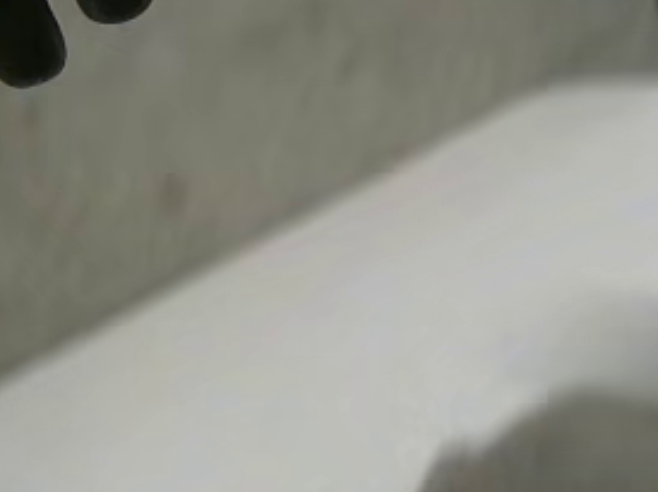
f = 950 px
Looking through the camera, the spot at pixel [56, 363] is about 694 millimeters away.
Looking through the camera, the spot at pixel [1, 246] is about 689 millimeters away.
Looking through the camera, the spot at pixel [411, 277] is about 615 millimeters away.
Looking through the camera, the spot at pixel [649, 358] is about 429 millimeters away.
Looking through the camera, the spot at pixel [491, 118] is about 937 millimeters away.
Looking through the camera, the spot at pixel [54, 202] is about 708 millimeters away.
